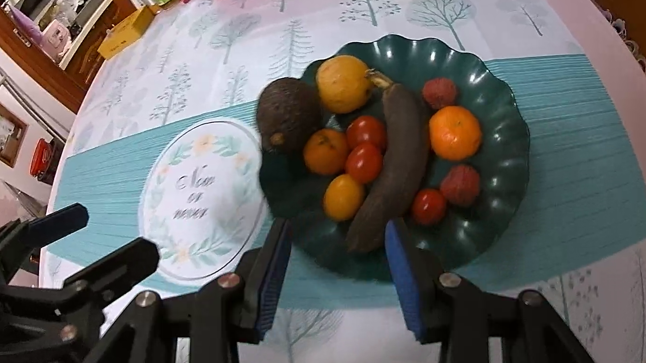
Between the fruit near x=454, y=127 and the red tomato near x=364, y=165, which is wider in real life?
The fruit
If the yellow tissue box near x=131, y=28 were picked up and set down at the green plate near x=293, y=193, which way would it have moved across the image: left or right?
Right
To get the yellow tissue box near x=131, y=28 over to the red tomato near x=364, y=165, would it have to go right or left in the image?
Right
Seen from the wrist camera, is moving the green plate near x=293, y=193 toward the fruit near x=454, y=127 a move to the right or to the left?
Right
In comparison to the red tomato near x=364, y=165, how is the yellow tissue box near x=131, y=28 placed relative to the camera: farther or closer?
Farther
